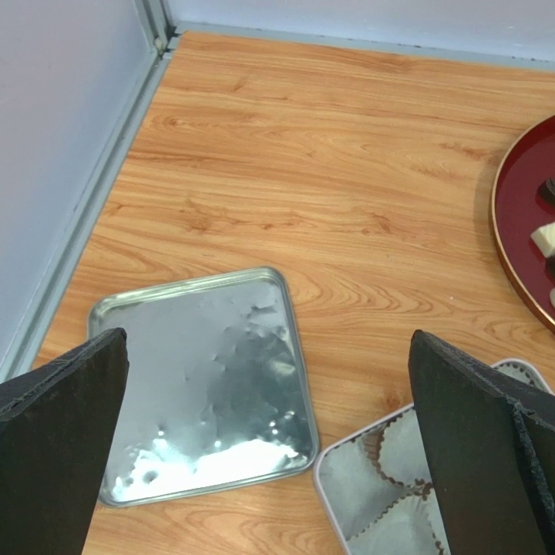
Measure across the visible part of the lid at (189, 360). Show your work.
Physical span ≈ 18.9 cm
Endpoints: (176, 282), (213, 491)
Apparent span = √((213 − 176)² + (491 − 282)²) = 212 px
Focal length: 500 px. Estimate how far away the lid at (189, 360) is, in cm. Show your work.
Distance from the camera = focal length × physical span ÷ apparent span = 500 × 18.9 ÷ 212 = 44.6 cm
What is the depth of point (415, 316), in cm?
45.2
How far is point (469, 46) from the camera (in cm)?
59.1
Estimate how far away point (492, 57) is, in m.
0.589
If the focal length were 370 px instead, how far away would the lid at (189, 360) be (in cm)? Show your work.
Distance from the camera = focal length × physical span ÷ apparent span = 370 × 18.9 ÷ 212 = 33.0 cm
